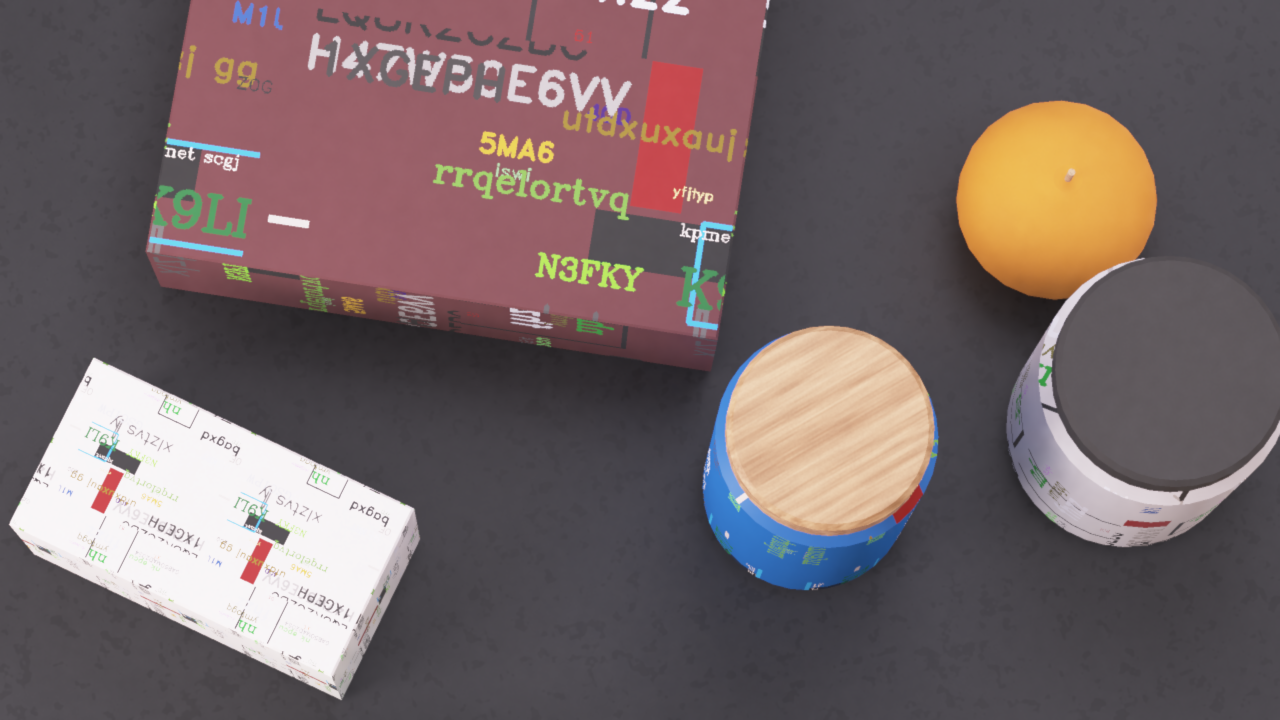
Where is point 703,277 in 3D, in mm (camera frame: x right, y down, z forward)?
(22, -29, 1445)

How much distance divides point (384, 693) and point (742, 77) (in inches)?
10.07

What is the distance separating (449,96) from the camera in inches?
57.28

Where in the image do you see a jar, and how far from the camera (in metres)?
(818, 457), 1.361 metres

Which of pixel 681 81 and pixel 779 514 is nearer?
pixel 779 514

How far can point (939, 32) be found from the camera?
1.53 m

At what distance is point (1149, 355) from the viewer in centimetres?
137.9

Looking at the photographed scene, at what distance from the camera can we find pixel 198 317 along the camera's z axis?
4.921 ft

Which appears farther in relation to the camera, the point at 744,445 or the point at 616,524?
the point at 616,524

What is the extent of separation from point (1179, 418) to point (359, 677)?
0.31 m

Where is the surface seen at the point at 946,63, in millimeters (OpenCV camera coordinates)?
(114, -110, 1525)

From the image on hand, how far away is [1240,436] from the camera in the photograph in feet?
4.51

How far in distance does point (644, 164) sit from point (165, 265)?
0.17 meters

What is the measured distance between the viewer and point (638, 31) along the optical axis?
1461mm

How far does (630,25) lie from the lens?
146.1 centimetres

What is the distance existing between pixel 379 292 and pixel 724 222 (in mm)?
124

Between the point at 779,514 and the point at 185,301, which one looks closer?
the point at 779,514

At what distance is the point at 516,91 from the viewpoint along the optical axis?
1.46 metres
